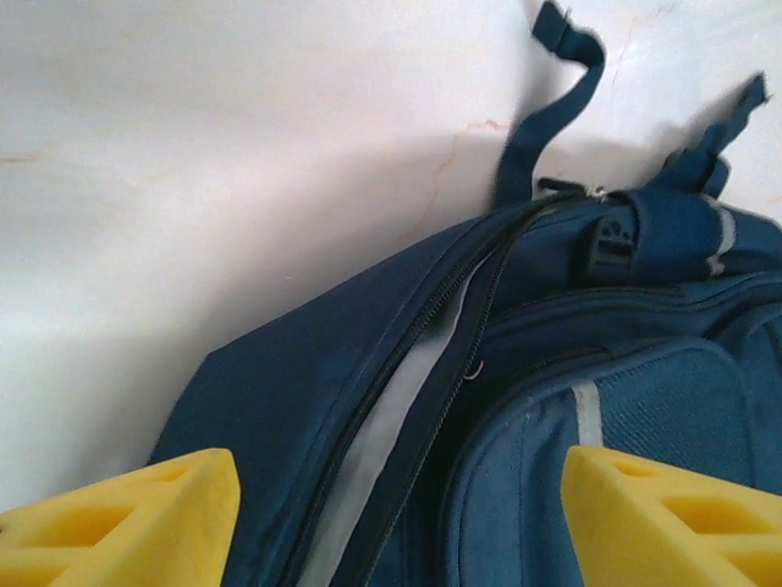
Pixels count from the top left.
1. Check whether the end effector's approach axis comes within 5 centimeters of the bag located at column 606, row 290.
no
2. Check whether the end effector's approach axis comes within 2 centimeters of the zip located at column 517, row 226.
no
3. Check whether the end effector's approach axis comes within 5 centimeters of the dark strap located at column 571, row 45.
no
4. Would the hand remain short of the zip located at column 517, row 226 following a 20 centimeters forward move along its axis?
no
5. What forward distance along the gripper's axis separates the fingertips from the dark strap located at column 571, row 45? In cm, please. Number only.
22.0
